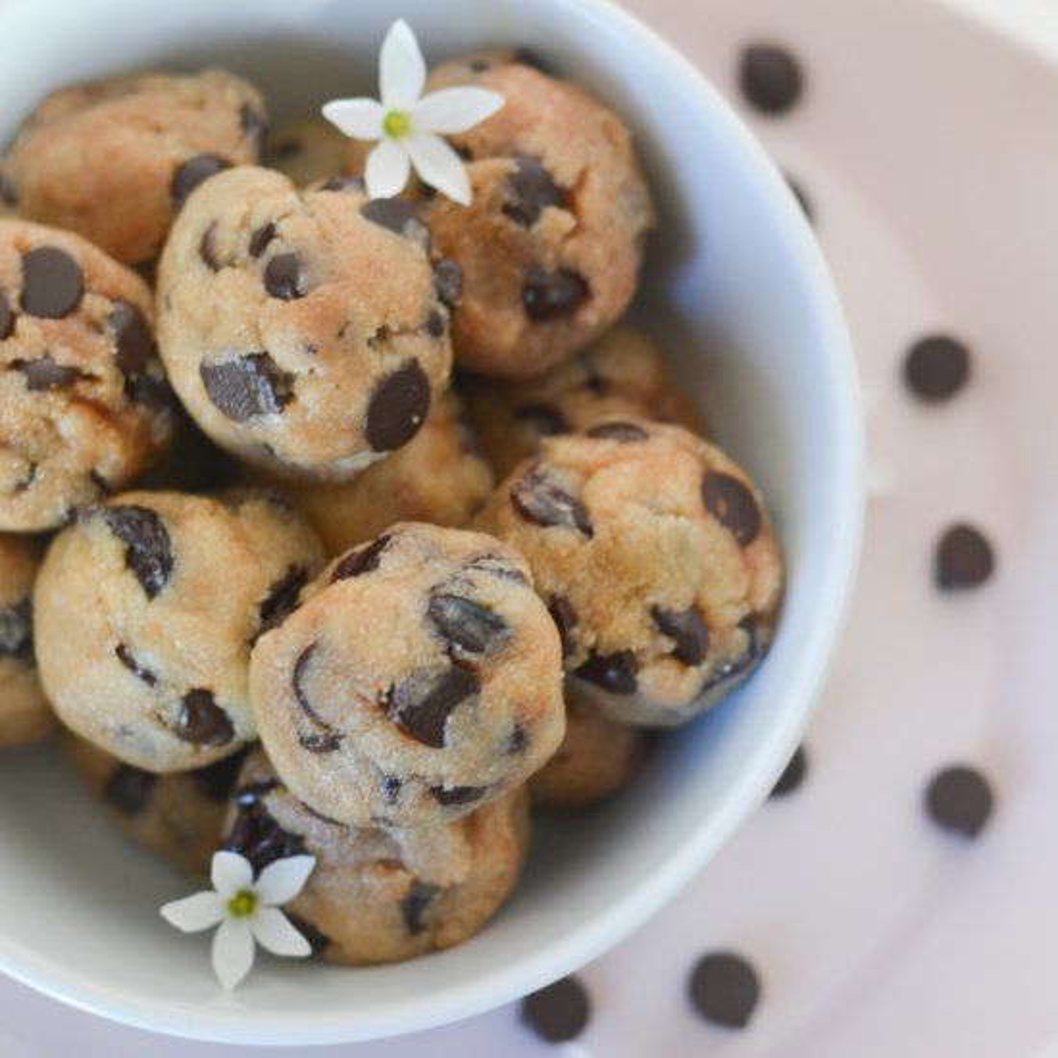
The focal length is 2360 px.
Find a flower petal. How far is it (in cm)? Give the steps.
Location: (454, 110)
Opposite edges: (412, 120), (504, 100)
Size in pixels = √((504 - 412)² + (120 - 100)²) = 94 px
Physical size ≈ 1.1 cm
Depth = focal length × physical size / size in pixels = 2360 × 1.1 / 94 = 27.6 cm
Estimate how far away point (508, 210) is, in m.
0.269
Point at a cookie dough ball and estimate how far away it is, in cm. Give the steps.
Location: (539, 224)
Opposite edges: (535, 374), (543, 74)
Size in pixels = √((543 - 535)² + (374 - 74)²) = 300 px
Physical size ≈ 3.5 cm
Depth = focal length × physical size / size in pixels = 2360 × 3.5 / 300 = 27.5 cm
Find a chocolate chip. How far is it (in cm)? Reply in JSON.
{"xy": [247, 385], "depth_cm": 24.9}
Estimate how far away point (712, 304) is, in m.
0.288
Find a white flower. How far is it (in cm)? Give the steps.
Location: (412, 122)
Opposite edges: (387, 33), (462, 204)
Size in pixels = √((462 - 387)² + (204 - 33)²) = 187 px
Physical size ≈ 2.1 cm
Depth = focal length × physical size / size in pixels = 2360 × 2.1 / 187 = 26.5 cm
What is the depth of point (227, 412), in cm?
25.1
